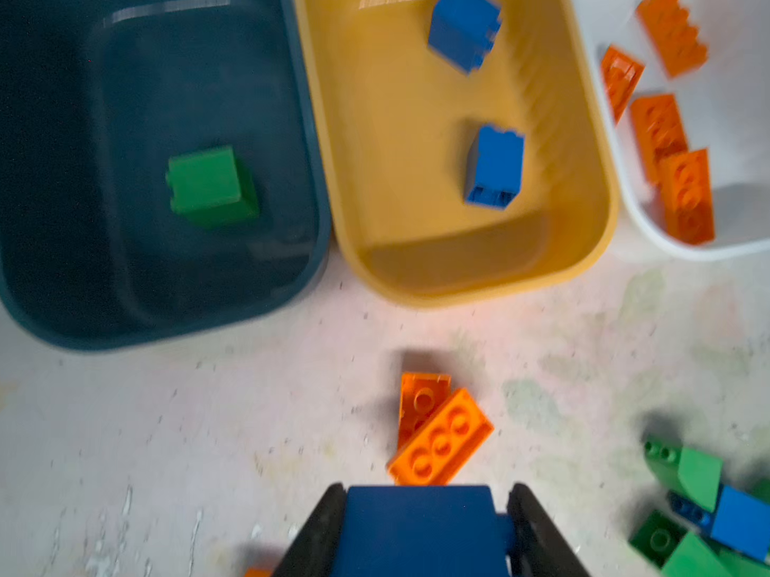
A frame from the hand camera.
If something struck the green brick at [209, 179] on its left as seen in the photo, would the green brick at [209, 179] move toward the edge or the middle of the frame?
The middle.
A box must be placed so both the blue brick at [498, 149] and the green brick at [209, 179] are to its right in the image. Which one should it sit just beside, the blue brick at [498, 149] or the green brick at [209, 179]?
The green brick.
